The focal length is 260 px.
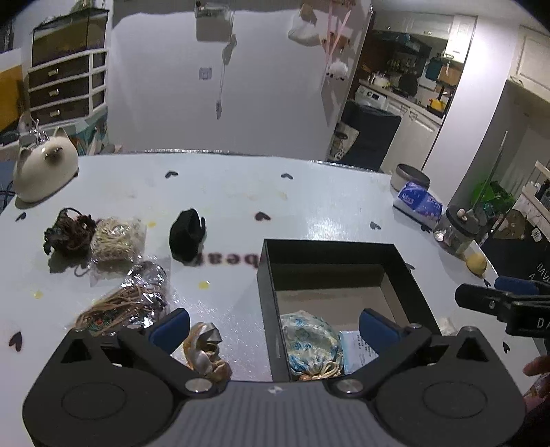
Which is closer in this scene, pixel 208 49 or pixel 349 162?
pixel 208 49

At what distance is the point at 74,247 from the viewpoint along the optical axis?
279mm

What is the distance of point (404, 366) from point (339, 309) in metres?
0.271

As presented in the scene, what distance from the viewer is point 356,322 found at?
324 millimetres

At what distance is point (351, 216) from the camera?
0.504 metres

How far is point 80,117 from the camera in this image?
0.691 m

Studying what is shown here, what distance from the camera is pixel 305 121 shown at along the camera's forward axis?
1131 millimetres

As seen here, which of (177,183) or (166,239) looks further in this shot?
(177,183)

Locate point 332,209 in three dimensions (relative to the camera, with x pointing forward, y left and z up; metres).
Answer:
(0.508, -0.117, 0.085)

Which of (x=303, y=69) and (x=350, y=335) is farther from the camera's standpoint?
(x=303, y=69)

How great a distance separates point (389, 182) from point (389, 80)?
2.635 meters

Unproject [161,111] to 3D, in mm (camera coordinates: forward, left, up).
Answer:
(971, 517, 640)

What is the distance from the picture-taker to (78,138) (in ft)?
2.287

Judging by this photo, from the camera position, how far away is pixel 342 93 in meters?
1.035

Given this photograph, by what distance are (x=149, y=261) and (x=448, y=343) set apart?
13.41 inches

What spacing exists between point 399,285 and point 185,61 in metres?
1.139

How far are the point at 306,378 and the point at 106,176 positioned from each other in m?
0.537

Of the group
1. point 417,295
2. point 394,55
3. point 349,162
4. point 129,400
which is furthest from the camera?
point 394,55

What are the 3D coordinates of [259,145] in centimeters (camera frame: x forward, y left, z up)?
(118.5, 7.2, 51.8)

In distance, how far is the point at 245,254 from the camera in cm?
37.6

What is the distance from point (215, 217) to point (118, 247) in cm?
17.4

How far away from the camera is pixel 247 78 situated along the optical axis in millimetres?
937

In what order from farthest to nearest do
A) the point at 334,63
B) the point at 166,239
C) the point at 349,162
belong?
the point at 349,162
the point at 334,63
the point at 166,239
